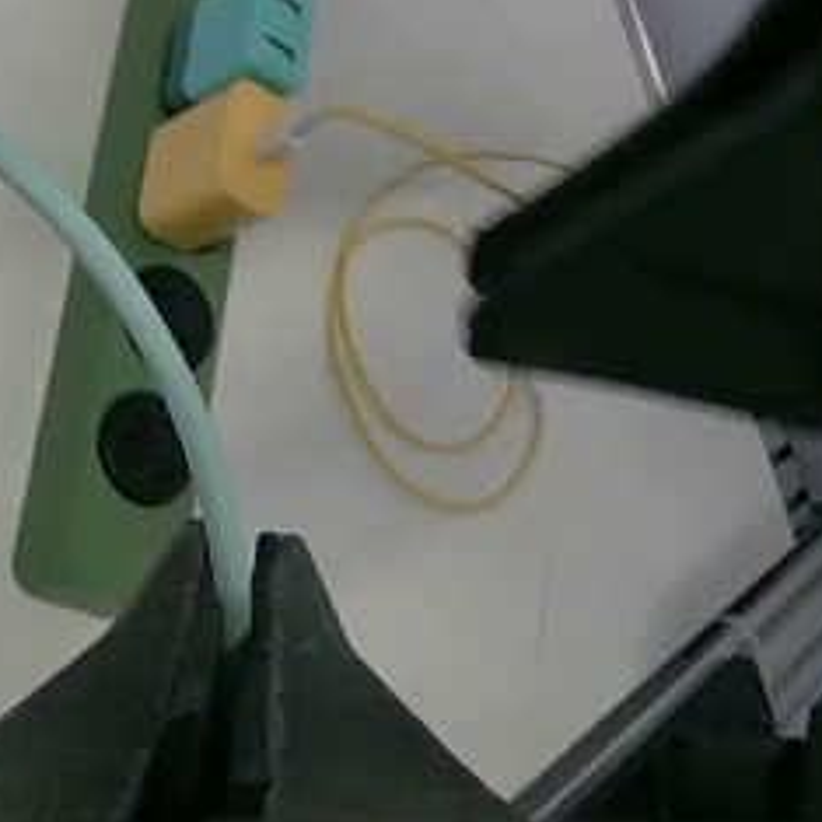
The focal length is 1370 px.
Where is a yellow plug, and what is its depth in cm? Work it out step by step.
Position in the image: (215, 176)
Opposite edges: (140, 202), (270, 141)
Apparent span = sqrt((270 - 140)^2 + (202 - 141)^2) = 144 px
Actual span ≈ 4.8 cm
Depth = focal length * actual span / apparent span = 1370 * 4.8 / 144 = 45.7 cm
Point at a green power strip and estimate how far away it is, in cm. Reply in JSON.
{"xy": [106, 498], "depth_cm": 41.6}
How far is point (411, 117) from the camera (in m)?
0.61
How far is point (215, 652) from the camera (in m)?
0.11
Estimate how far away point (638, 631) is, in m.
0.65
